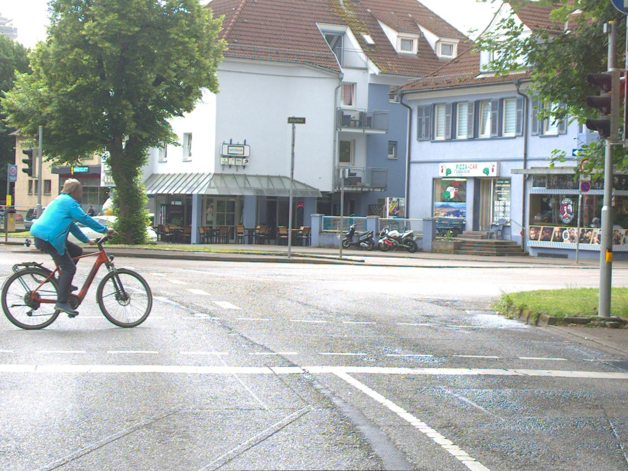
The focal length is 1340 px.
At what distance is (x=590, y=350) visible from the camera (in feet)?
50.6

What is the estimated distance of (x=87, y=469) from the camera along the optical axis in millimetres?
7819

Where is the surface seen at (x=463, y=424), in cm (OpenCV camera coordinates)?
(106, 134, 958)

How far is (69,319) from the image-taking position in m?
15.5

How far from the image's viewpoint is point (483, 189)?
58605 mm

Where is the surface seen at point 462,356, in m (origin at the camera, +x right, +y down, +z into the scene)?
(1.55, 1.26, 14.06)

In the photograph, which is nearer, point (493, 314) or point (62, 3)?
point (493, 314)

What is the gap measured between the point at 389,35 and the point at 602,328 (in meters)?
53.5

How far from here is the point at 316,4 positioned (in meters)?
69.4

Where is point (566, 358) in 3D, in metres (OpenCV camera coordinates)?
(2.70, 1.31, 14.39)

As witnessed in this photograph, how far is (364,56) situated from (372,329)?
5331 centimetres

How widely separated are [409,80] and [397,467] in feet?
203

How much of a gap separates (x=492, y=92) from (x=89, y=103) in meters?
20.1

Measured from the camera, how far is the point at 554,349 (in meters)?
15.4

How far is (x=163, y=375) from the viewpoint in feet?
39.1

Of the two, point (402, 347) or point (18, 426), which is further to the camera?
point (402, 347)

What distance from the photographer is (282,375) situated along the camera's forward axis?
1199 cm

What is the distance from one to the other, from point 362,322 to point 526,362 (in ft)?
15.5

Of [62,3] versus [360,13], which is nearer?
[62,3]

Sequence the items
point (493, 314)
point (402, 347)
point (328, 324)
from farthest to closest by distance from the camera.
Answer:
point (493, 314) > point (328, 324) > point (402, 347)

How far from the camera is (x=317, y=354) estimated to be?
13972 millimetres

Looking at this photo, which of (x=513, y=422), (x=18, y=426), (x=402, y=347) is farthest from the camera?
(x=402, y=347)

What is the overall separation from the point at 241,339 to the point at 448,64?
186ft
